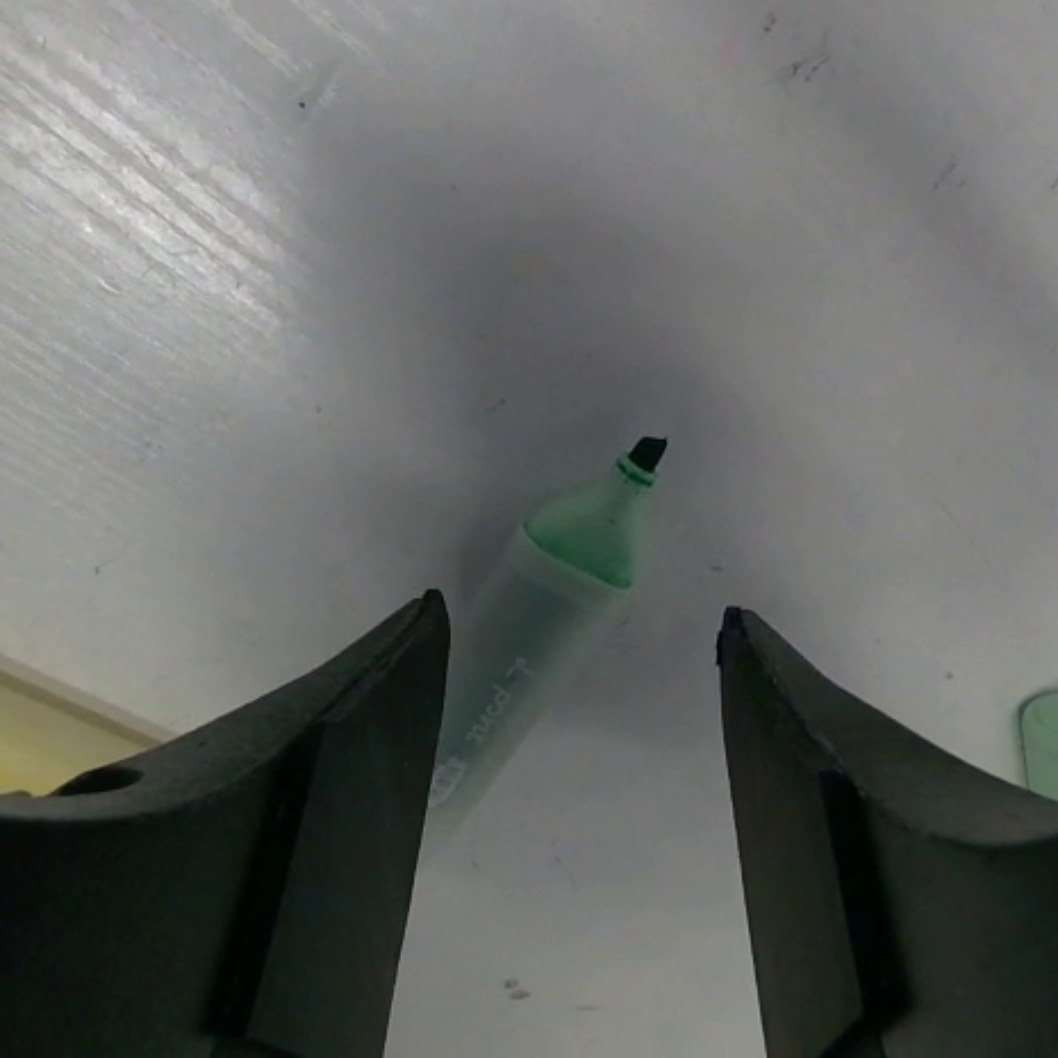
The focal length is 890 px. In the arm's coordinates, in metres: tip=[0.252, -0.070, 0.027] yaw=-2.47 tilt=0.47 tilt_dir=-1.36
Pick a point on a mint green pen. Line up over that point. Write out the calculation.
Mint green pen: at (535, 620)
Going straight down, the gripper lands at: (572, 585)
Gap right in the picture ≈ -0.006 m
Gap up in the picture ≈ -0.006 m
Picture right, in the arm's axes = (cos(yaw), sin(yaw)) = (cos(-2.47), sin(-2.47)) = (-0.783, -0.622)
Picture up, in the arm's axes = (-sin(yaw), cos(yaw)) = (0.622, -0.783)
Move = gap right * picture right + gap up * picture up = -0.006 * (-0.783, -0.622) + (-0.006) * (0.622, -0.783) = (0.001, 0.008) m
Target = tip + move = (0.252, -0.070) + (0.001, 0.008) = (0.253, -0.062) m
Length of the move = sqrt(0.001^2 + 0.008^2) = 0.008 m
Lined up before the move (within 0.02 m)? 0.008 < 0.02, so yes
